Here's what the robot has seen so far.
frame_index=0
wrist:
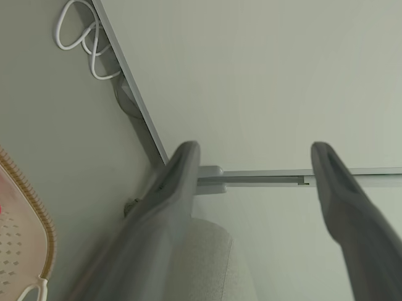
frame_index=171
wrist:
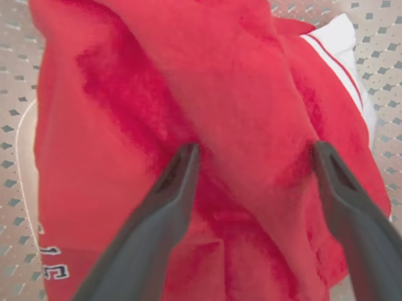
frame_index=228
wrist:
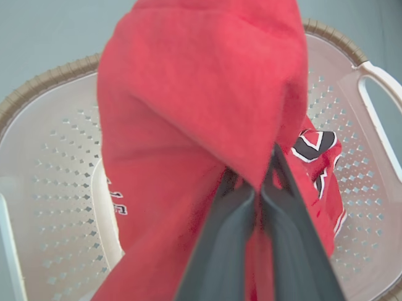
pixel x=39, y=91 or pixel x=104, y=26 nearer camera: pixel x=39, y=91
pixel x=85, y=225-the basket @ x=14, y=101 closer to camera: basket @ x=14, y=101
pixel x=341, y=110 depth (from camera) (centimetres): 25.5
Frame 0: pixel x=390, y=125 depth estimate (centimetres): 68.4
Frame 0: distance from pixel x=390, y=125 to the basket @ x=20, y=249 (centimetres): 78.2
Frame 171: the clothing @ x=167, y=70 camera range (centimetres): 9.2
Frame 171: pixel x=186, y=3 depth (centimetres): 8.9
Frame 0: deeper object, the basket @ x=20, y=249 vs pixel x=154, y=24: pixel x=154, y=24
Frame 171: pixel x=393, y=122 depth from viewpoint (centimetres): 18.0
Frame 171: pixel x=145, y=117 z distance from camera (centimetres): 10.9
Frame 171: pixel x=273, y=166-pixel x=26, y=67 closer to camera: pixel x=273, y=166
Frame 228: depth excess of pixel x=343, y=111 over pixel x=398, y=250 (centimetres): 5.0
